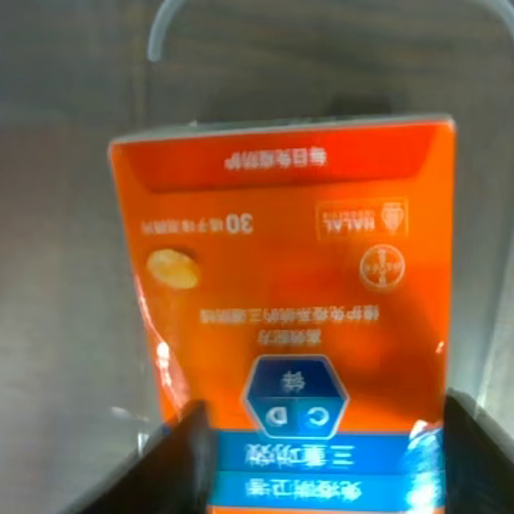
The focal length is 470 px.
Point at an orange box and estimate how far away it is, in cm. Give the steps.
Pixel: (287, 216)
Opposite edges: (143, 313), (447, 313)
Span in pixels = 447 − 143 = 304 px
Physical span ≈ 5.4 cm
Depth = focal length × physical span / span in pixels = 470 × 5.4 / 304 = 8.3 cm
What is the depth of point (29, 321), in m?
0.156
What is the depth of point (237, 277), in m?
0.080
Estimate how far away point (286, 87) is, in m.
0.126
